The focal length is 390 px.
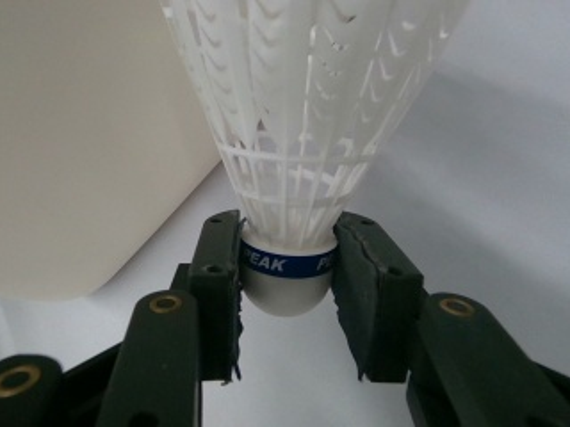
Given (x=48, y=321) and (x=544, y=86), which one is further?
(x=48, y=321)

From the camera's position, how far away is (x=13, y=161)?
0.325 feet

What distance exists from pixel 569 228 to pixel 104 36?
140mm

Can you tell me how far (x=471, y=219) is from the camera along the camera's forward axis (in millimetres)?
131

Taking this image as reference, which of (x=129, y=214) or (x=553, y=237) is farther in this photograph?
(x=129, y=214)

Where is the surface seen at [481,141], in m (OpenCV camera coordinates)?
(0.066, -0.024, 0.137)

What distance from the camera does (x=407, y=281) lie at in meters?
0.070

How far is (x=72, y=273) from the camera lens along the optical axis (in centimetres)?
14.8

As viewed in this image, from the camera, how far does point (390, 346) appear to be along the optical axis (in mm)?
75

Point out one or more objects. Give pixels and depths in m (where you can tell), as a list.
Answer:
- white plastic shuttlecock [300, 134]: 0.060 m
- blue band [289, 262]

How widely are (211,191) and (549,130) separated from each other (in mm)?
125

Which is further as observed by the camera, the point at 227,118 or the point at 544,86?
the point at 544,86

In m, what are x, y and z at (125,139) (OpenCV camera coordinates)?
(-0.051, -0.024, 0.120)

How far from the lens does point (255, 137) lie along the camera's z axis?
61 millimetres

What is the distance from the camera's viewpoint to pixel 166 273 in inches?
6.63

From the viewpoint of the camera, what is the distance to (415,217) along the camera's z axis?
13.7 centimetres

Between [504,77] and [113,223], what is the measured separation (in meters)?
0.150

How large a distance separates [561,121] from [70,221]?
16.5cm
